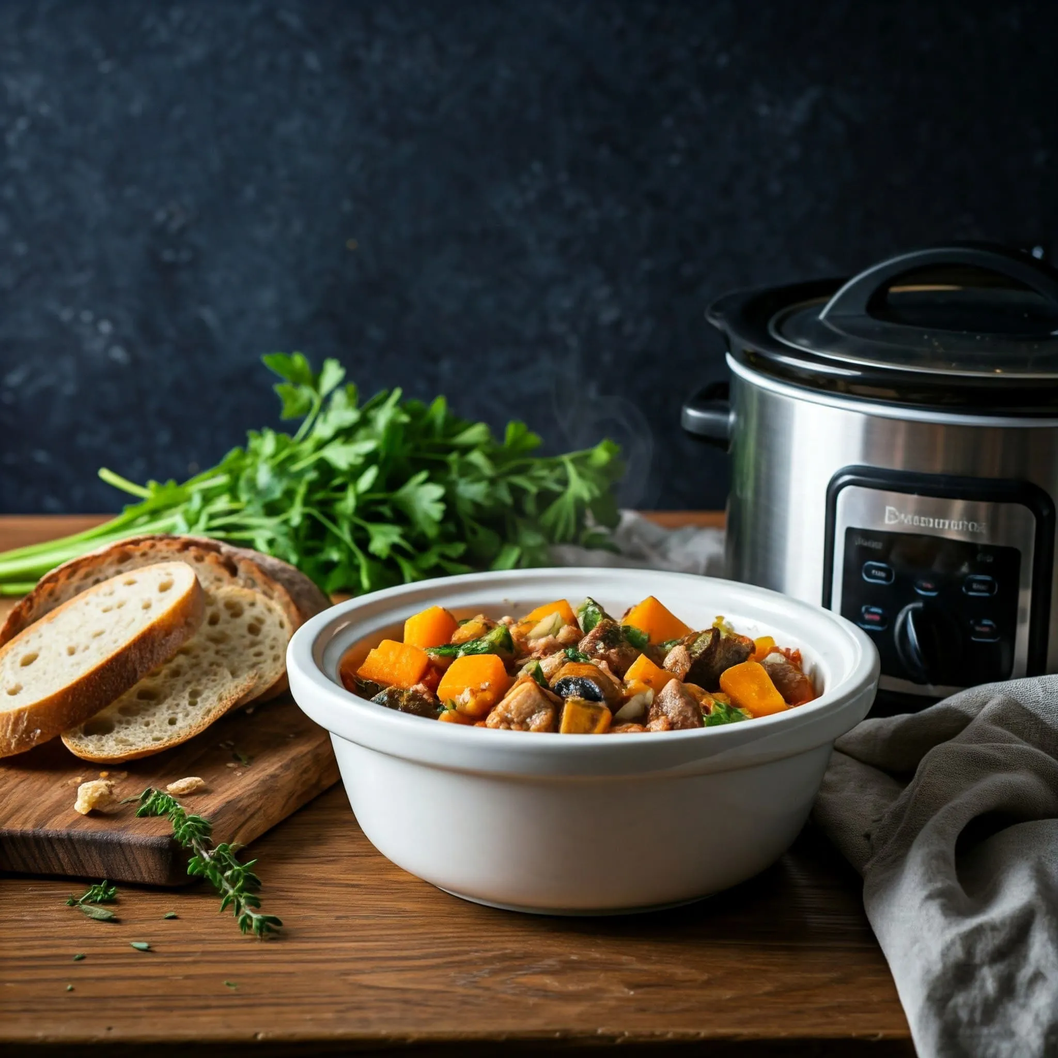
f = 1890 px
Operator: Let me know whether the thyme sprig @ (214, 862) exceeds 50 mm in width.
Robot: No.
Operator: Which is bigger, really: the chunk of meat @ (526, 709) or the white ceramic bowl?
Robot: white ceramic bowl
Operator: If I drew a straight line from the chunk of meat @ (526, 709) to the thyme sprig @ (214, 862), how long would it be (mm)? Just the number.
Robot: 141
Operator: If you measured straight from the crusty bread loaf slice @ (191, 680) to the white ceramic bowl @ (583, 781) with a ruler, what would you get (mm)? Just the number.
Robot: 281
